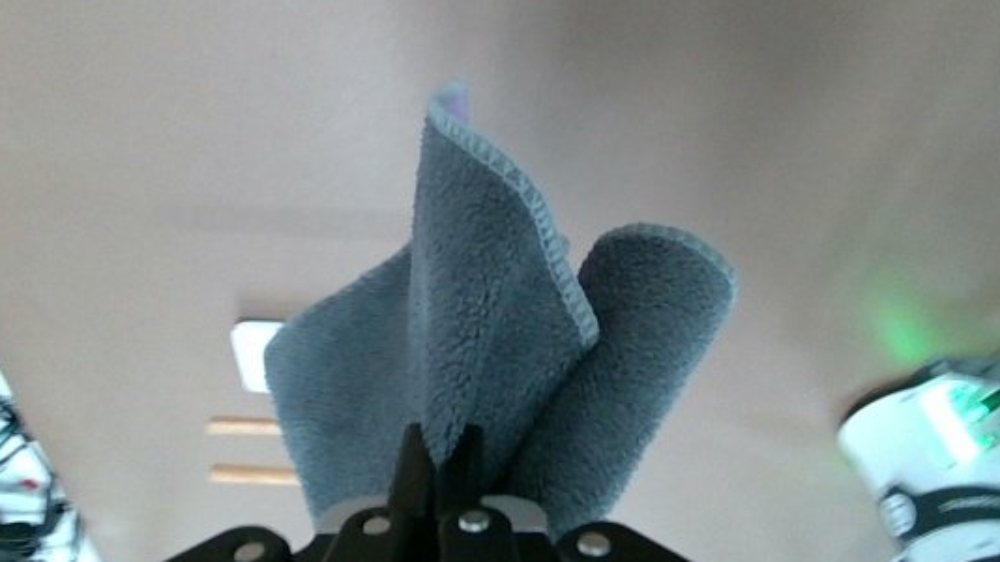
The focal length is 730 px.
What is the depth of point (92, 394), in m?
0.777
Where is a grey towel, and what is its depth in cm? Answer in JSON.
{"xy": [474, 328], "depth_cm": 15.0}
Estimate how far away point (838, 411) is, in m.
0.820
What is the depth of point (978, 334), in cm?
73.5
